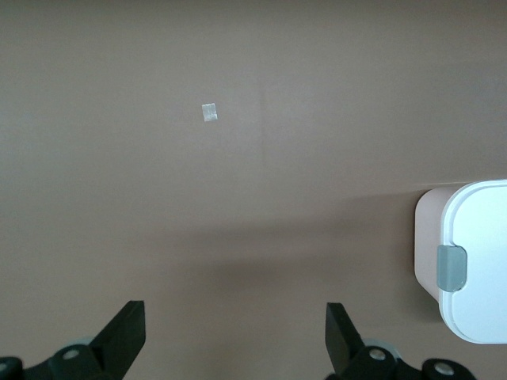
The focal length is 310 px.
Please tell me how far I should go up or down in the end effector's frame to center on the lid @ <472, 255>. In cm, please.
Down by 4.6 cm.
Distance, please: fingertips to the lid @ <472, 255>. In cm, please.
40.5 cm.
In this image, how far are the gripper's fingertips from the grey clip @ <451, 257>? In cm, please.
38.3 cm.
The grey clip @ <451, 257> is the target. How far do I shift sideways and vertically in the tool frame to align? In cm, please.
Right by 28.1 cm and down by 4.9 cm.
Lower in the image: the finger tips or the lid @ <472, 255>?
The finger tips.
